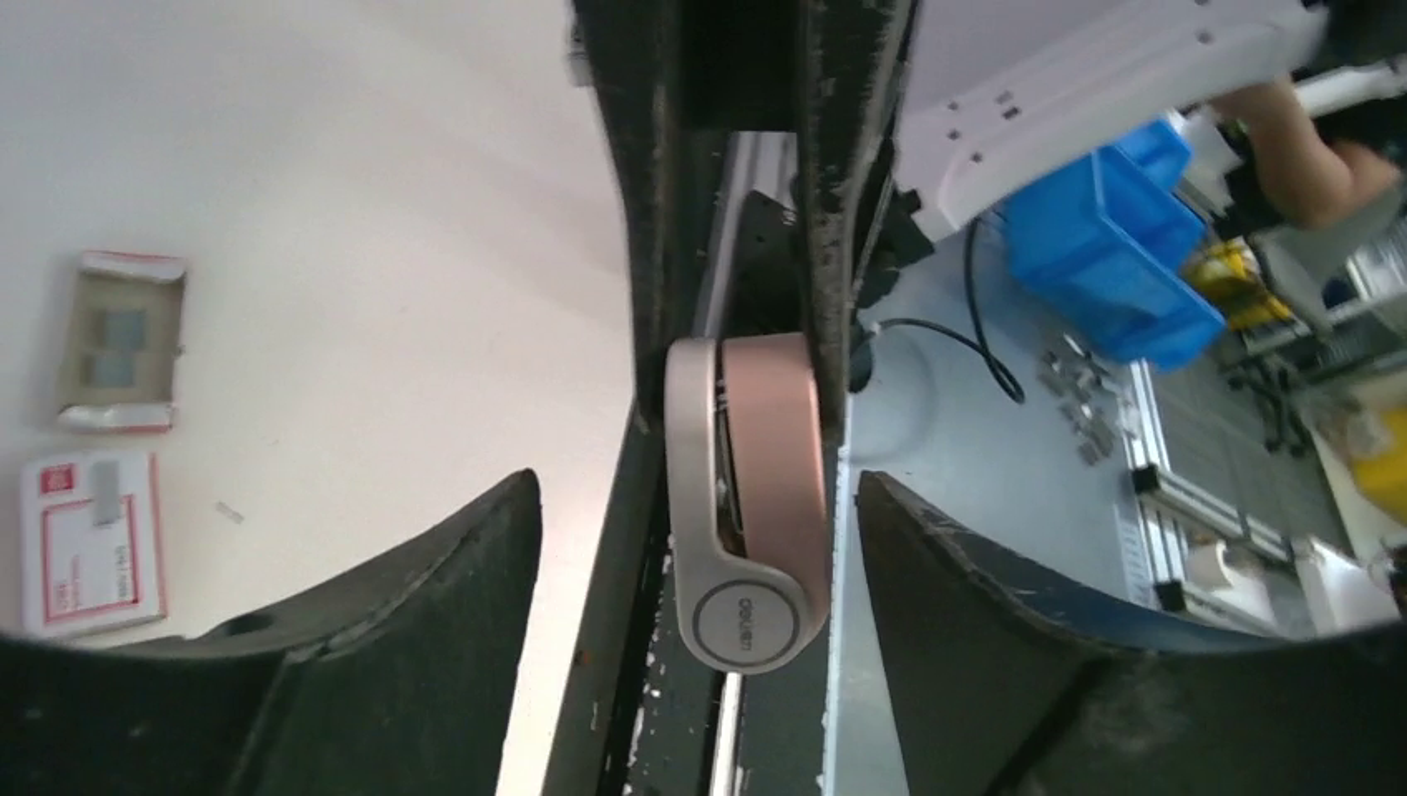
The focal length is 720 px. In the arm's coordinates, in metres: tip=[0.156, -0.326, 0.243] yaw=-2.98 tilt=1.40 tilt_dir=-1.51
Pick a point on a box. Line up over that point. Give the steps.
Box: pixel (90, 523)
Spot straight below the gripper: (699, 487)
Gap right in the image: about -0.140 m
Gap up in the image: about 0.031 m, ignoring height (the point only appears below the landing spot because of the viewpoint)
Image right, in the arm's axes = (cos(yaw), sin(yaw)) = (cos(-2.98), sin(-2.98)) = (-0.987, -0.161)
Image up, in the arm's axes = (-sin(yaw), cos(yaw)) = (0.161, -0.987)
Move = gap right * image right + gap up * image up = -0.140 * (-0.987, -0.161) + 0.031 * (0.161, -0.987) = (0.143, -0.008) m
Goal = tip + move = (0.156, -0.326) + (0.143, -0.008) = (0.299, -0.334) m
Distance to move = sqrt(0.143^2 + (-0.008)^2) = 0.143 m
Lined up before moving (within 0.02 m)? 0.143 >= 0.02, so no
